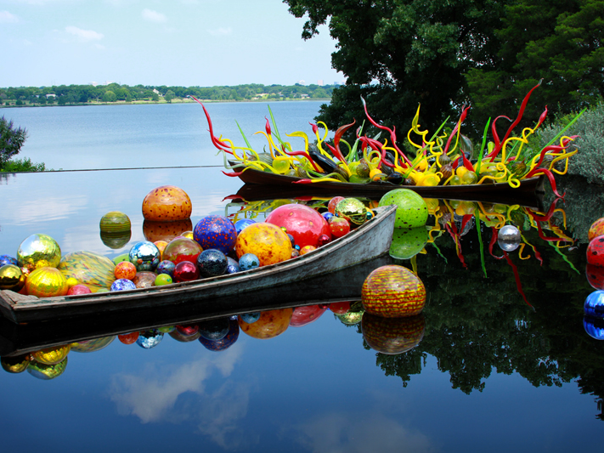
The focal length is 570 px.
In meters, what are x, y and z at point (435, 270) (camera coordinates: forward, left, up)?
(5.17, -1.21, -0.40)

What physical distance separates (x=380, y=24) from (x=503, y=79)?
4030 millimetres

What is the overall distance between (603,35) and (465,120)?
5.42m

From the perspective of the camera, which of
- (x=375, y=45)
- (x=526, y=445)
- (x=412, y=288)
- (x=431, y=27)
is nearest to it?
(x=526, y=445)

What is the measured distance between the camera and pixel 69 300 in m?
3.75

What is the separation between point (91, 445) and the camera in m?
2.54

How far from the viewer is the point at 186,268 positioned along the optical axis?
4286 millimetres

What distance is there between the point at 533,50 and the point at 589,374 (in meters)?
13.8

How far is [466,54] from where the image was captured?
18.9m

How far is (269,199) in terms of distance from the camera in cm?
921

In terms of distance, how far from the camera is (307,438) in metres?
2.56

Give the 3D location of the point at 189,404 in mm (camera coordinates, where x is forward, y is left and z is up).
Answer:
(2890, 565, -895)

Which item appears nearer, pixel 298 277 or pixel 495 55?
pixel 298 277

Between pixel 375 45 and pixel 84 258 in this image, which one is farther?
pixel 375 45

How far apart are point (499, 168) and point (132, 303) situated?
6.51 meters

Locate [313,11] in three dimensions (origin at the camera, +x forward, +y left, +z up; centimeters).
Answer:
(1881, -36, 706)

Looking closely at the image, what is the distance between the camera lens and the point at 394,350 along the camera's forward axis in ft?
11.3

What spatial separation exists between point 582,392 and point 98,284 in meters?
3.27

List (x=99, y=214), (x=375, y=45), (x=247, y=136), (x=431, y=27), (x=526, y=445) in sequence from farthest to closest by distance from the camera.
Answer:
(x=247, y=136), (x=375, y=45), (x=431, y=27), (x=99, y=214), (x=526, y=445)

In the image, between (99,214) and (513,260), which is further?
(99,214)

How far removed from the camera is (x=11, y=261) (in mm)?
4391

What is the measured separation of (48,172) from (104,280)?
1097 centimetres

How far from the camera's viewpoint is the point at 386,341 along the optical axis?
3595 millimetres
